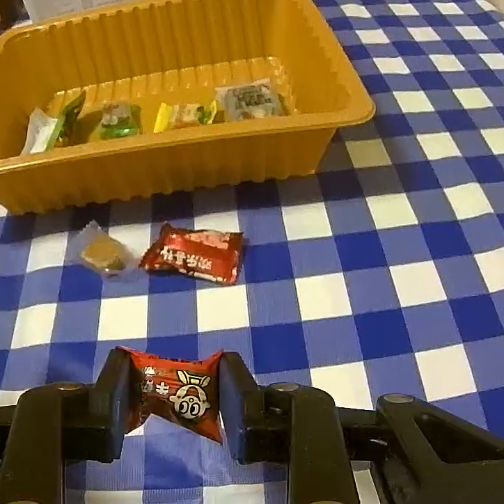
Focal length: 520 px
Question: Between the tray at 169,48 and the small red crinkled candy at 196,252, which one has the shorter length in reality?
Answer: the small red crinkled candy

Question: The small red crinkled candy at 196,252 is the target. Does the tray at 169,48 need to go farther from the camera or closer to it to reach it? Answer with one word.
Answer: closer

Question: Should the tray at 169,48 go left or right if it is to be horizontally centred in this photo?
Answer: right

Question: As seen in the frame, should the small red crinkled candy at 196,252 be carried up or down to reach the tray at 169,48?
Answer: up

